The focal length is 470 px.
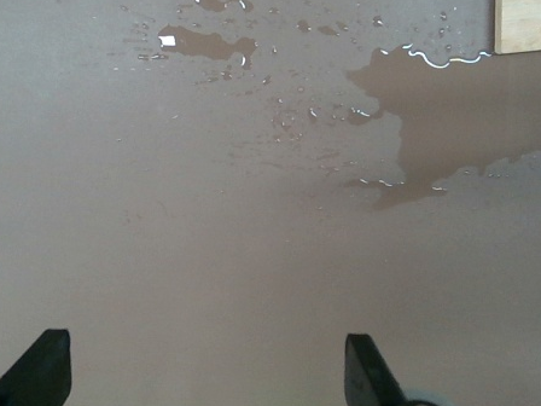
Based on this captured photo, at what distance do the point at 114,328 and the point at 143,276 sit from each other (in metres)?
0.090

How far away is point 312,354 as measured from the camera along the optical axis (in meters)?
0.684

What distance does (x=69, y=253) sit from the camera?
2.006ft

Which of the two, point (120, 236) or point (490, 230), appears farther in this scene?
point (490, 230)

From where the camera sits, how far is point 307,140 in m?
0.598

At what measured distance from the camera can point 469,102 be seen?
1.976 ft

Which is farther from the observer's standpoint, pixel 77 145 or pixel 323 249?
pixel 323 249

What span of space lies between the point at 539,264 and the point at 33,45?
72.5 cm

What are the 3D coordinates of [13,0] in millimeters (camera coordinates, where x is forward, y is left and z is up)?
(520, 303, 239)

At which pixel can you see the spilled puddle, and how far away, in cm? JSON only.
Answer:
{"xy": [452, 119], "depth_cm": 60.6}

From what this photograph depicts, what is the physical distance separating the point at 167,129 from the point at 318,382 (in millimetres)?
422

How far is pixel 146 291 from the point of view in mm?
636

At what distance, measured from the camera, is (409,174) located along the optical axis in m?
0.622

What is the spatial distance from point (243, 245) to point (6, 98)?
353mm

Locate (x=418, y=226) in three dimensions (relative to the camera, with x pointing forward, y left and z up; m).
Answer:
(0.644, -0.197, -0.031)

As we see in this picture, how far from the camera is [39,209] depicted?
592mm

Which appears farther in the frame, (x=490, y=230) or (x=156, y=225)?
(x=490, y=230)

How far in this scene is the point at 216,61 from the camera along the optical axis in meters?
0.560
